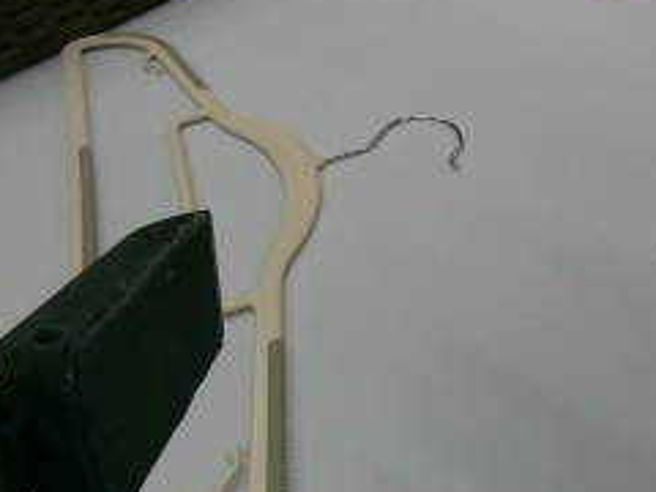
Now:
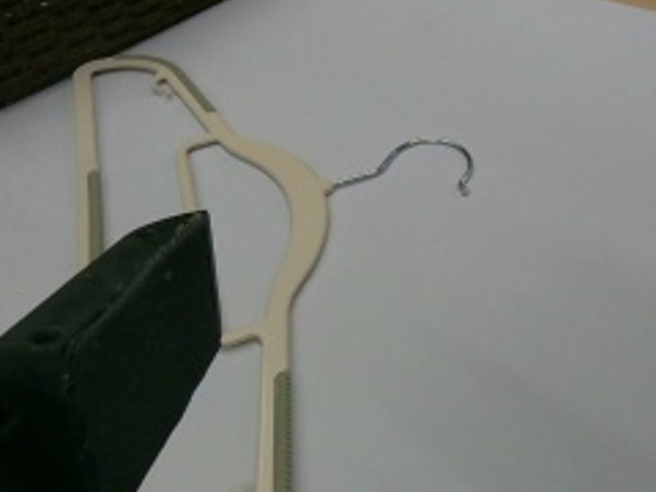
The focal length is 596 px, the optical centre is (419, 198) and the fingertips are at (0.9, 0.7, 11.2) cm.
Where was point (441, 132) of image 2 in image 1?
[432, 109]
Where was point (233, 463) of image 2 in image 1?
[228, 427]
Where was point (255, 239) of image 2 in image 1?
[248, 212]
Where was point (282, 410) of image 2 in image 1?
[276, 378]
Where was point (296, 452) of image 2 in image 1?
[290, 417]
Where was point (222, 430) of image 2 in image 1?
[217, 396]
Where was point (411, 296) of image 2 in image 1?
[402, 268]
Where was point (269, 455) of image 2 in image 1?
[263, 419]
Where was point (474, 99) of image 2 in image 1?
[464, 77]
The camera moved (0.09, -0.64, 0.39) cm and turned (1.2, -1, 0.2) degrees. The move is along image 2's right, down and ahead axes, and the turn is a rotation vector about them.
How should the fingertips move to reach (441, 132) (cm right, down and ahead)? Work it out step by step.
Match in image 1: (432, 109)
Lens distortion: small
Corrected for the turn = (432, 109) rotated by (-1.2, 1, -0.2) degrees = (442, 122)
Shift in y = 122 - 132 = -10 px
Pixels from centre = 122 - 198 = -76 px
Depth = (focal length * move down - pixels from centre * move ahead) / shift = (596 * (-0.64) - (-76) * 0.39) / (-10) = (-381.44 - (-29.64)) / (-10) = -351.8 / (-10) = 35.2 cm
Right of the camera = (x - centre x) * depth / focal length = (441 - 419) * 35.2 / 596 = 1.3 cm
Down from the camera = (y - centre y) * depth / focal length = (132 - 198) * 35.2 / 596 = -3.9 cm
From the fingertips = (right, down, depth) - fingertips = (1.3, -3.9, 35.2) - (0.9, 0.7, 11.2) = (0.4, -4.6, 24.0) cm
Between the fingers? no
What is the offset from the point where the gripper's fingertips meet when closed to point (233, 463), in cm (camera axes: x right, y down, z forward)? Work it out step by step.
Match in image 1: (228, 427)
Lens distortion: small
Corrected for the turn = (228, 427) rotated by (-1.2, 1, -0.2) degrees = (239, 441)
Shift in y = 441 - 463 = -22 px
Pixels from centre = 441 - 198 = 243 px
Depth = (focal length * move down - pixels from centre * move ahead) / shift = (596 * (-0.64) - 243 * 0.39) / (-22) = (-381.44 - 94.77) / (-22) = -476.21 / (-22) = 21.6 cm
Right of the camera = (x - centre x) * depth / focal length = (233 - 419) * 21.6 / 596 = -6.7 cm
Down from the camera = (y - centre y) * depth / focal length = (463 - 198) * 21.6 / 596 = 9.6 cm
From the fingertips = (right, down, depth) - fingertips = (-6.7, 9.6, 21.6) - (0.9, 0.7, 11.2) = (-7.6, 8.9, 10.4) cm
Between the fingers? no
